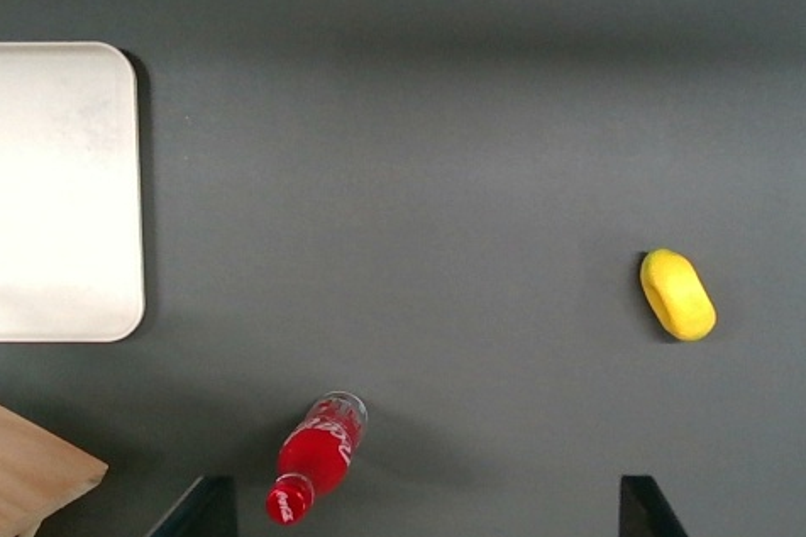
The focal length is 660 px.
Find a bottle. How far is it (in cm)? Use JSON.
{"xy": [315, 451], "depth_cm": 48.2}
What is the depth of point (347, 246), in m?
0.600
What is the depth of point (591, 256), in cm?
60.3
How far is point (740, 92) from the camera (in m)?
0.593
